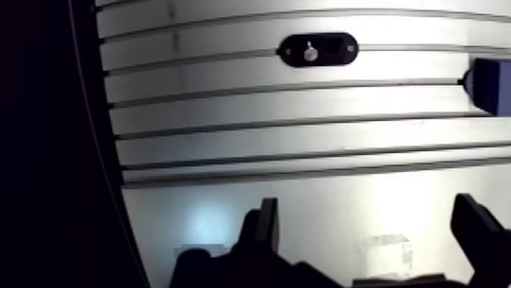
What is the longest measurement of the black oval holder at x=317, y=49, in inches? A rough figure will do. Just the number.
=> 4
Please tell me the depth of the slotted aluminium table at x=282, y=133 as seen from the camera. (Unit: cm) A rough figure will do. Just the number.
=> 51
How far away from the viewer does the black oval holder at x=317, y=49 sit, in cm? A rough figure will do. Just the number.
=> 46
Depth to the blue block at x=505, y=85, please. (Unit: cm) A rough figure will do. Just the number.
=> 42
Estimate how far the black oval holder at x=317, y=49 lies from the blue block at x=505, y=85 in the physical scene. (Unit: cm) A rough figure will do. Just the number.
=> 26
